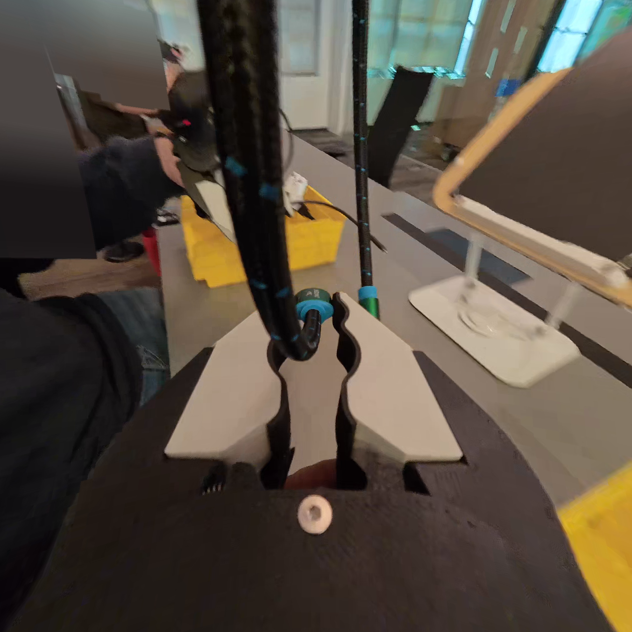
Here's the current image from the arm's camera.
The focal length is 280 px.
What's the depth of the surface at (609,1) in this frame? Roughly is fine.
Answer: 363cm.
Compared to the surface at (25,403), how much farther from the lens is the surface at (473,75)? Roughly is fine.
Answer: 297cm.
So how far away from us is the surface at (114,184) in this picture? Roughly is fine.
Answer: 40cm.
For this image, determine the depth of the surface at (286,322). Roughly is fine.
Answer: 6cm.
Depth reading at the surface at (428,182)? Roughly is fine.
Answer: 320cm.
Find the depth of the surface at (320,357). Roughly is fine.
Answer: 41cm.
